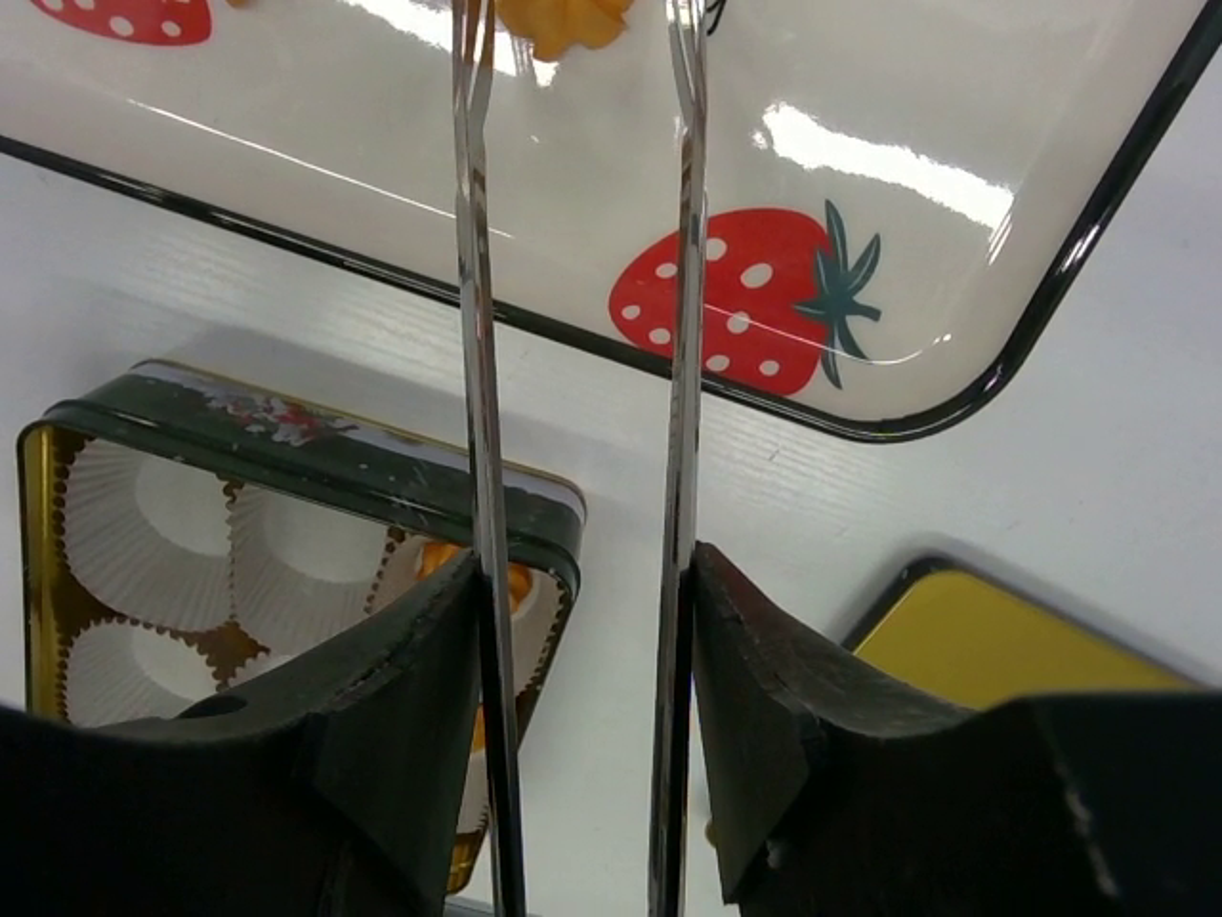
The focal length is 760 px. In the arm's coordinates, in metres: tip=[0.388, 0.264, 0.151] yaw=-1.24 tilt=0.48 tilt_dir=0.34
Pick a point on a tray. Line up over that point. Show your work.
Tray: pixel (287, 115)
Spot straight below the gripper: (601, 386)
Error right in the picture ≈ -0.091 m
Error up in the picture ≈ 0.086 m
Picture right, in the arm's axes = (cos(yaw), sin(yaw)) = (cos(-1.24), sin(-1.24)) = (0.325, -0.946)
Picture up, in the arm's axes = (-sin(yaw), cos(yaw)) = (0.946, 0.325)
Move = error right × picture right + error up × picture up = -0.091 × (0.325, -0.946) + 0.086 × (0.946, 0.325) = (0.052, 0.114) m
Goal = tip + move = (0.388, 0.264) + (0.052, 0.114) = (0.440, 0.378) m
Length of the move = √(0.052² + 0.114²) = 0.125 m
Lined up already (within 0.02 m)? 0.125 ≥ 0.02, so no
